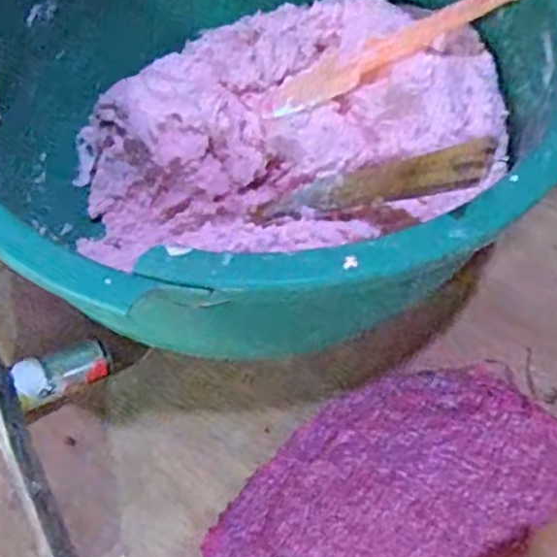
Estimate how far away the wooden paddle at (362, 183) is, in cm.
44.4
